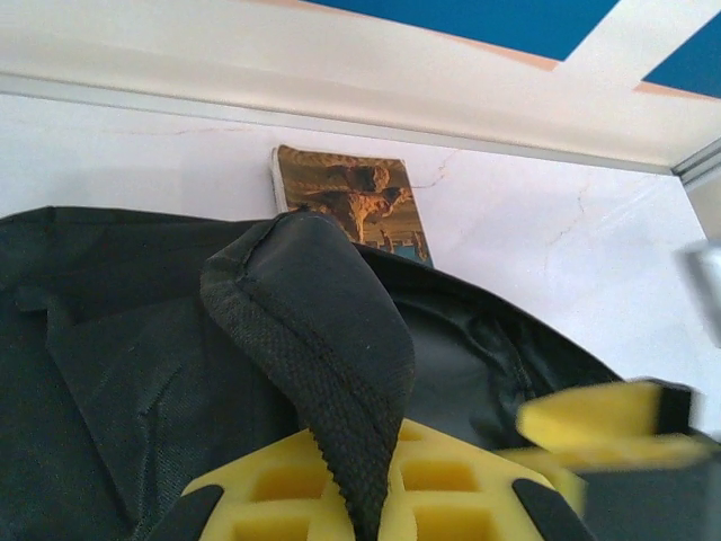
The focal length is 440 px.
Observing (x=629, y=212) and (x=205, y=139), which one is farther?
(x=629, y=212)

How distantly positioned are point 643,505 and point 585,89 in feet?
1.839

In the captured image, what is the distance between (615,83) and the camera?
1.804 ft

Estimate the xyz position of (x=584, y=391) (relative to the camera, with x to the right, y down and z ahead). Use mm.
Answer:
(110, 61, 218)

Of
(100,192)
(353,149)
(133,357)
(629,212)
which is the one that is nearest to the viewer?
(133,357)

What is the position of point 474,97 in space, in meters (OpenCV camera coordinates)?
(0.139, -0.209, 0.541)

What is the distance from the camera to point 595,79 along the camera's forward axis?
53.9 centimetres

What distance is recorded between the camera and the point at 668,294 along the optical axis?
603mm

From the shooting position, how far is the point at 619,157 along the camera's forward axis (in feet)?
2.274

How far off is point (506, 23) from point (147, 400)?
18.43 inches

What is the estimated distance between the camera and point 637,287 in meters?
0.587

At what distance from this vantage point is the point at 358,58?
0.466m

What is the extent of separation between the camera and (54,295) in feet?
0.960

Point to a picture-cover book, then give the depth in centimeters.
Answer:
(350, 203), 47.2 centimeters

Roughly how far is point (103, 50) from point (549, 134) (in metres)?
0.555

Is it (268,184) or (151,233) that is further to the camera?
(268,184)

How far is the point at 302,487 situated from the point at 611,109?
675 mm

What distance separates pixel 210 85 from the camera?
0.470 metres
